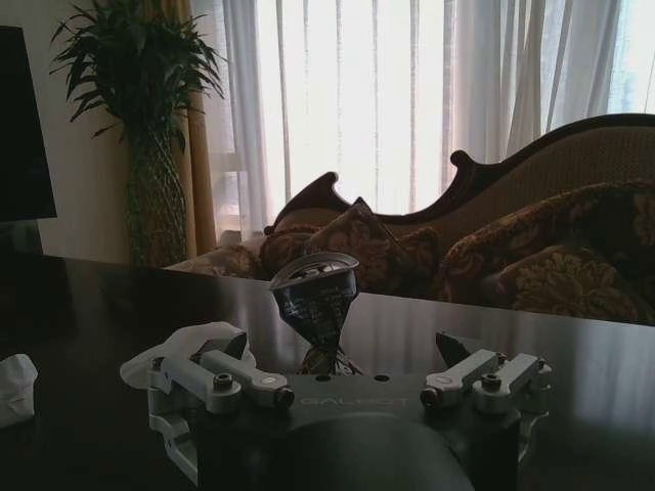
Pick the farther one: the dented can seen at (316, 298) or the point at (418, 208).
the point at (418, 208)
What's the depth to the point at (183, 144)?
around 7 ft
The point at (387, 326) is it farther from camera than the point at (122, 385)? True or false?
true
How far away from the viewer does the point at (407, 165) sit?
around 7 ft
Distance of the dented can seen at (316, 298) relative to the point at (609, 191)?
around 4 ft
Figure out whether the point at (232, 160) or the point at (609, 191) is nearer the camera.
the point at (609, 191)
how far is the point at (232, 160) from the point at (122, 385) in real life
around 8 ft
